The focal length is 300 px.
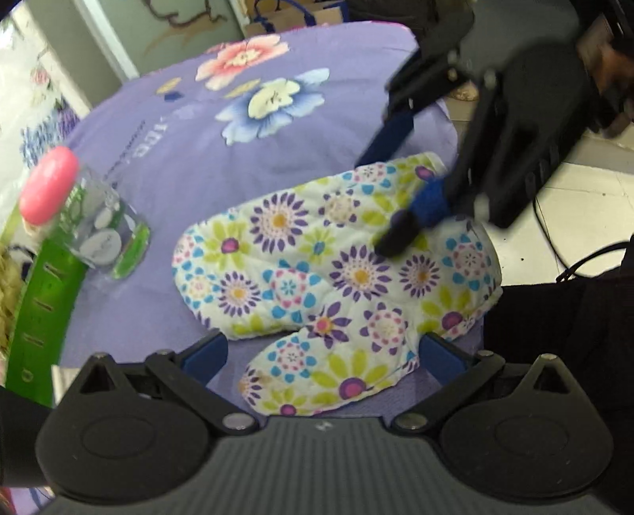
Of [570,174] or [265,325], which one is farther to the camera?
[570,174]

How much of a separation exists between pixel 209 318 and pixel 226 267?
1.34 inches

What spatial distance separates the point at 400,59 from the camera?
284mm

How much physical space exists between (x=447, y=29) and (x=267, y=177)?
178 millimetres

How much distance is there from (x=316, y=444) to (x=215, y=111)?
0.373 m

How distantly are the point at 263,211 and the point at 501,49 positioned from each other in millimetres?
168

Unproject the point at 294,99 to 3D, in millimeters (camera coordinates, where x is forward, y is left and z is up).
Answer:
(277, 34, 173)

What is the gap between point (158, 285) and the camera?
21.0 centimetres

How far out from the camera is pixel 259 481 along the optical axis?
41mm

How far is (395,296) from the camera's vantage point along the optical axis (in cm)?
15.0

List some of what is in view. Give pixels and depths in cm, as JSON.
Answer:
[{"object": "floral oven mitt", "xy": [317, 273], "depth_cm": 16.3}, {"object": "purple flowered cloth", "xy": [238, 166], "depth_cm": 24.7}]

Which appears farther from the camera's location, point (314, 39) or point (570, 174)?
point (570, 174)

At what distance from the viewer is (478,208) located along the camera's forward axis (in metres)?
0.098

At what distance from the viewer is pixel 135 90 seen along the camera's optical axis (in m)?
0.428

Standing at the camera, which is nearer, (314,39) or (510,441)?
(510,441)

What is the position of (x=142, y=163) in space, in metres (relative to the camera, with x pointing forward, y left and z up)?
(0.293, 0.224, 0.122)

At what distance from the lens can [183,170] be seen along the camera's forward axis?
26.8 centimetres

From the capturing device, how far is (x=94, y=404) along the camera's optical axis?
0.049 m
